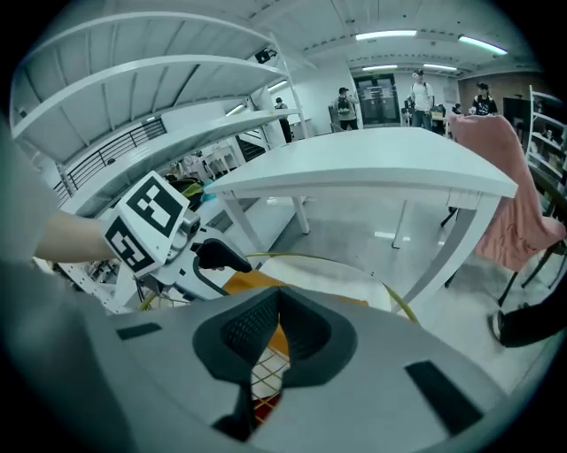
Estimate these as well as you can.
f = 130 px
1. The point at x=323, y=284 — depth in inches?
14.0 inches
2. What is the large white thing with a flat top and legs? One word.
Table
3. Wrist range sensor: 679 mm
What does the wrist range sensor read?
The wrist range sensor reads 679 mm.
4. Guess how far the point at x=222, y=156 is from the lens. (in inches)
129.4 inches
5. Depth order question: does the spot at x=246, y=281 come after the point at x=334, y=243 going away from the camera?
No
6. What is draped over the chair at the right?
It is a pink cloth.
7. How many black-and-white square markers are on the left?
Two markers
